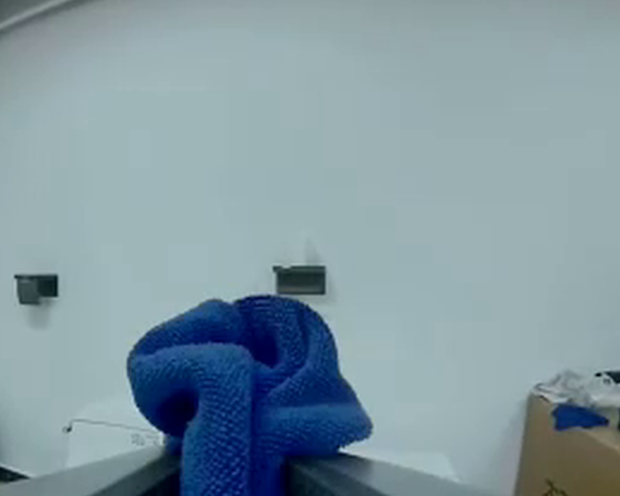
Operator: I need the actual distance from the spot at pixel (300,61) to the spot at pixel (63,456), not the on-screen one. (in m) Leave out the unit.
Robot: 1.98
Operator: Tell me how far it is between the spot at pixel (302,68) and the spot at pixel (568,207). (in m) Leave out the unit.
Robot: 1.09
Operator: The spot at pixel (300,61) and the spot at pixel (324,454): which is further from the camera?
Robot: spot at pixel (300,61)
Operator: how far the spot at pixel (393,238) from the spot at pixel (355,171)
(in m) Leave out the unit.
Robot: 0.27
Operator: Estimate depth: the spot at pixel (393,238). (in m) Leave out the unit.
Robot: 1.24
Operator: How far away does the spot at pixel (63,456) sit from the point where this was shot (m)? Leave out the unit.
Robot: 1.24
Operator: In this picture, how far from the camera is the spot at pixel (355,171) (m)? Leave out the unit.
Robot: 1.27
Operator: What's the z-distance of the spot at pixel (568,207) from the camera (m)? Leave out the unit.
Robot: 1.21
